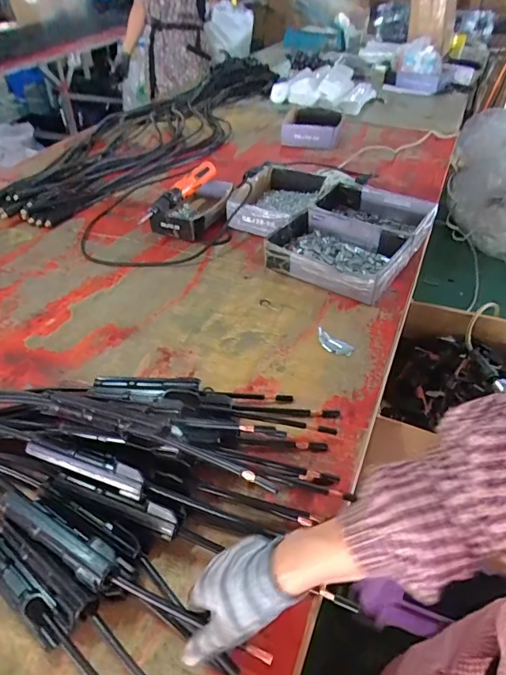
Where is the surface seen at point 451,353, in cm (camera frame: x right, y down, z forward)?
(42.3, 3.4, 97.9)

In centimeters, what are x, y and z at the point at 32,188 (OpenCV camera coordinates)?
(-61.7, -41.6, 128.5)

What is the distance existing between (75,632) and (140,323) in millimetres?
504

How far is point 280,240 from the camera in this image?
0.99 metres

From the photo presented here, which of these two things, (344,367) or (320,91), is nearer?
(344,367)

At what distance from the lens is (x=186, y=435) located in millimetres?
553

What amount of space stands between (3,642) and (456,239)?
8.277ft

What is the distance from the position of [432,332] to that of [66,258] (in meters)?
0.83

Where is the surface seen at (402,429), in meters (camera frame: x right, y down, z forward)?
(0.242, 0.149, 0.745)

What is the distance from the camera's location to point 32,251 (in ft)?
3.44

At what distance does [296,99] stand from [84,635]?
8.011 feet

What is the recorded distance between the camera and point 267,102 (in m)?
2.41

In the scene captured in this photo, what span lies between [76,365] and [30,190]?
29.79 inches

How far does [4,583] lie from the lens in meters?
0.47

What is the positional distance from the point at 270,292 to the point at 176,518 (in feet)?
1.67

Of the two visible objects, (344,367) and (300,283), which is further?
(300,283)

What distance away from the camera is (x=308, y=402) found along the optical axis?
68.5 centimetres

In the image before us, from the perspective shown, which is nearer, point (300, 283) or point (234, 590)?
point (234, 590)

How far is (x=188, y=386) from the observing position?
66.1 cm

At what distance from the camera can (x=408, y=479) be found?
0.34 m

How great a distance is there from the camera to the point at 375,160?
1467 mm

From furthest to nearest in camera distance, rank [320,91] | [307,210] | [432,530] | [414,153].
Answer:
[320,91], [414,153], [307,210], [432,530]

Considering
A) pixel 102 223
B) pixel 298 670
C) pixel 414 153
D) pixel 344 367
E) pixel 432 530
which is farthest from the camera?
pixel 414 153
